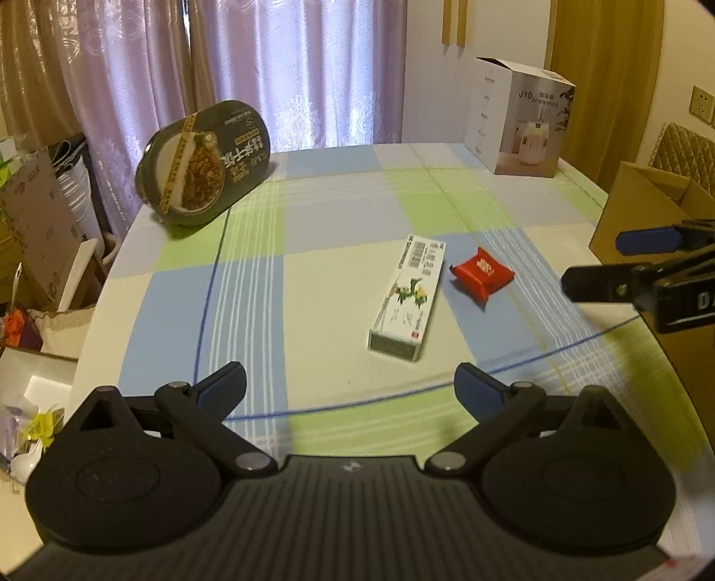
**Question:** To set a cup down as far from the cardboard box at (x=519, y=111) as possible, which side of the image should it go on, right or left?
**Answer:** left

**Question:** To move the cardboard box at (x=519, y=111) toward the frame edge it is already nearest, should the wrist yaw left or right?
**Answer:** left

